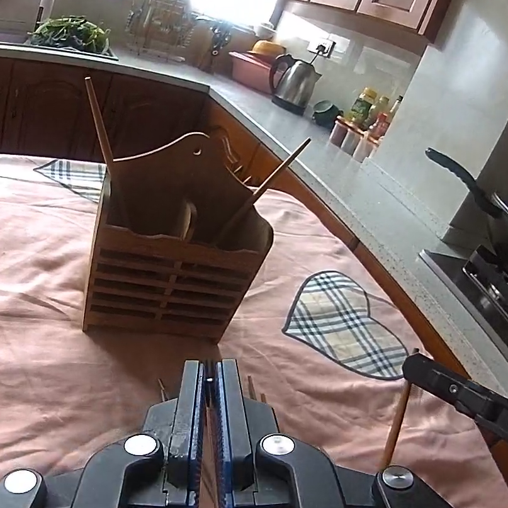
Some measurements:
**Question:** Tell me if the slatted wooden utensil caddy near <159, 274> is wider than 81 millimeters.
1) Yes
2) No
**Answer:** 1

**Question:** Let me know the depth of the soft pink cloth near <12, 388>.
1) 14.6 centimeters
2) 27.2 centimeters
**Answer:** 2

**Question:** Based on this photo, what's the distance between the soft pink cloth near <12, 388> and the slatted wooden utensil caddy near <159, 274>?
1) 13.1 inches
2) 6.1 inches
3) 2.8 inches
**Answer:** 2

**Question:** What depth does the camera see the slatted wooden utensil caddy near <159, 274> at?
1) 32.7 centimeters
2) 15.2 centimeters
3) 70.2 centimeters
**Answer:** 1

